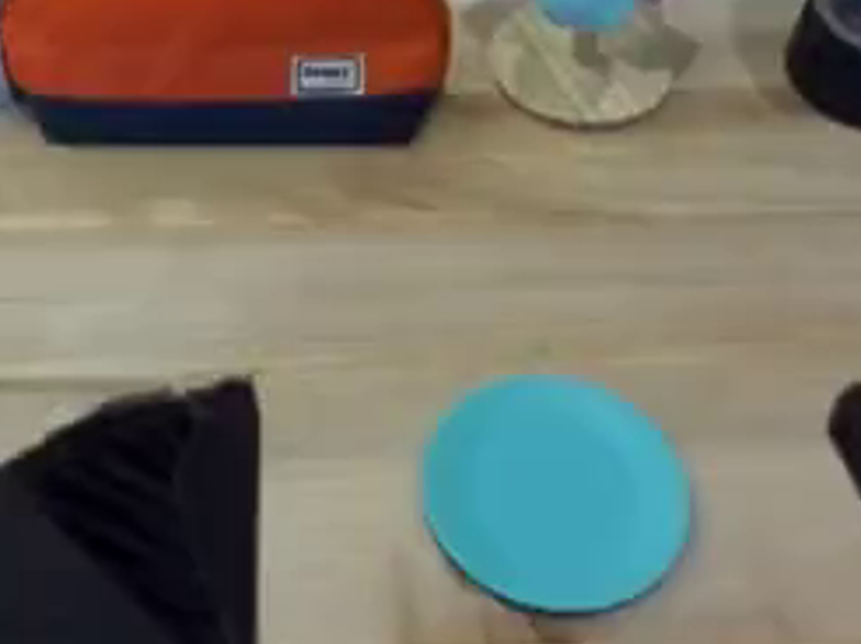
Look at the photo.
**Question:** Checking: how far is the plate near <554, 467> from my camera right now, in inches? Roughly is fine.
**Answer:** 22 inches

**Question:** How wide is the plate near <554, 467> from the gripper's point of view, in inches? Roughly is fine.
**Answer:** 4 inches

